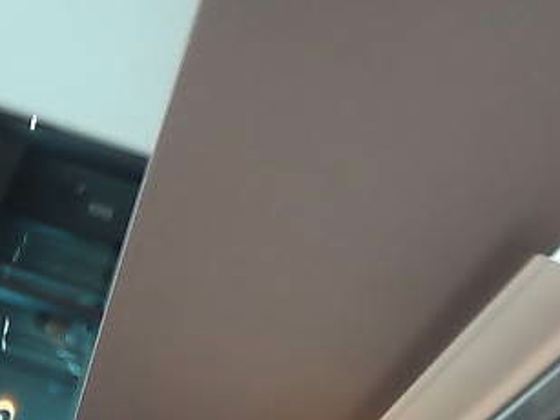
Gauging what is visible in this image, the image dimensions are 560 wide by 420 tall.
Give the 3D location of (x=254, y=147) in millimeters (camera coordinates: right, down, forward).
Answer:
(-19, -46, 612)

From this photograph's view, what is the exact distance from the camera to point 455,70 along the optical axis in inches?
21.84

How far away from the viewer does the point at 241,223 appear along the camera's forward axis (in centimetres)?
67.1

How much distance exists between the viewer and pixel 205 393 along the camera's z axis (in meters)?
0.86

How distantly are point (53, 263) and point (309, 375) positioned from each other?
462.2 centimetres

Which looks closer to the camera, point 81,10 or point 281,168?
point 281,168

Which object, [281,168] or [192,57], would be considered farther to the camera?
[281,168]

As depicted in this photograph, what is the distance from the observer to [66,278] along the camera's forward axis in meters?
5.17

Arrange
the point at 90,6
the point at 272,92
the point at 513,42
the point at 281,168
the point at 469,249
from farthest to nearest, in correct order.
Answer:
the point at 90,6
the point at 469,249
the point at 281,168
the point at 272,92
the point at 513,42

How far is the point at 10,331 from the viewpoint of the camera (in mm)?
5170

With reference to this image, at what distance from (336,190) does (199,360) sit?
273mm

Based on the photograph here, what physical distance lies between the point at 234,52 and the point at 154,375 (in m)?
0.41

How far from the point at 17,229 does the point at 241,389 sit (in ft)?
15.47

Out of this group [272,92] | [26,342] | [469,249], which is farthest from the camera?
[26,342]

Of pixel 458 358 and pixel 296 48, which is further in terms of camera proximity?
pixel 458 358

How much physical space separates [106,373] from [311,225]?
322 mm

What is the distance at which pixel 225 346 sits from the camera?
2.614 ft

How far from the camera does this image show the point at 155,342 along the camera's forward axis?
0.80 meters

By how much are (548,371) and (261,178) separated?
266 millimetres

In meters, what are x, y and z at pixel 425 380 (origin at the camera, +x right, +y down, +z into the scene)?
(0.127, 0.150, 0.744)

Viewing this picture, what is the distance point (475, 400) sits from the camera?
0.75 meters

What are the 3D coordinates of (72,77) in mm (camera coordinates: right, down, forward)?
(-546, -350, 2165)

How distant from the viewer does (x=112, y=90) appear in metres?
2.18
